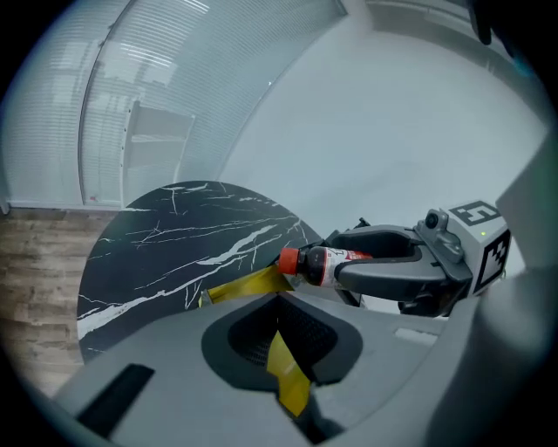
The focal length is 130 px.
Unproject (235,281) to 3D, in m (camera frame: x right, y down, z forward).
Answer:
(-0.059, 0.078, 0.167)

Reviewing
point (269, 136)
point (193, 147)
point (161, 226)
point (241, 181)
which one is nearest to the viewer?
point (161, 226)

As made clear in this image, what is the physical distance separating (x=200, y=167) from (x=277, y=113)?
749mm

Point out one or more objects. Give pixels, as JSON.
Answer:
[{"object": "yellow box", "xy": [242, 286]}]

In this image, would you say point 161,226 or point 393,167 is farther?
point 393,167

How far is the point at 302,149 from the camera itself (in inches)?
32.11

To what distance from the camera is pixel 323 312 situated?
0.207ft

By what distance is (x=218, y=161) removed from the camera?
3.110 ft

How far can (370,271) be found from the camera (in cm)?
9.0

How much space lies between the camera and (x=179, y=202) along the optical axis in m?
0.256

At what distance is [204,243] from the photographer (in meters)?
0.232

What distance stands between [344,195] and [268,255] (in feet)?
1.888

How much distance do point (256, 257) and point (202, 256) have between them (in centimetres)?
11.9

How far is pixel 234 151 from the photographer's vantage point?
3.366 feet

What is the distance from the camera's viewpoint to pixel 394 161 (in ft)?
1.680

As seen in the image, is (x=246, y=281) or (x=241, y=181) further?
(x=241, y=181)

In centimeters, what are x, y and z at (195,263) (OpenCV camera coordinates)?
(-13.9, 6.5, 19.3)

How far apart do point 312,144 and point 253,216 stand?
0.686 meters
